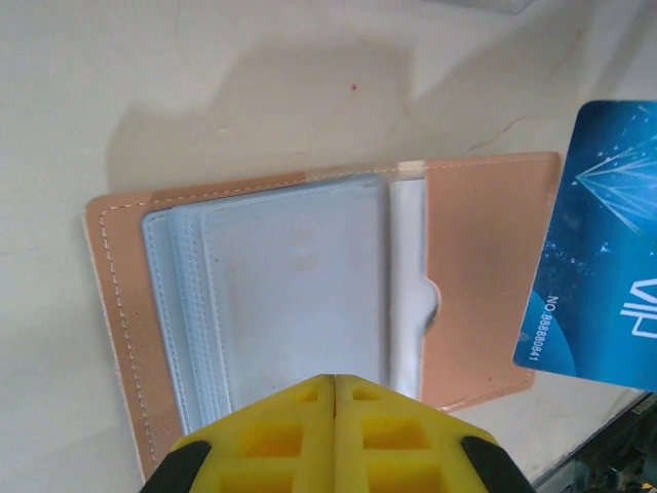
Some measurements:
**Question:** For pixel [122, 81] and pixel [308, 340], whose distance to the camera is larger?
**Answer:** pixel [308, 340]

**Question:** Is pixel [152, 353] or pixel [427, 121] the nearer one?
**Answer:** pixel [152, 353]

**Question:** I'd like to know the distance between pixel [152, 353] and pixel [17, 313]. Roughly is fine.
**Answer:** 3 centimeters

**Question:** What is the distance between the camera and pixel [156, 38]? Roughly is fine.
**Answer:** 9 centimeters

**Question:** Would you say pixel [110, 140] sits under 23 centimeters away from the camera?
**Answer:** yes

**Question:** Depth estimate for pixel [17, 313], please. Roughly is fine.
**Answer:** 9 centimeters

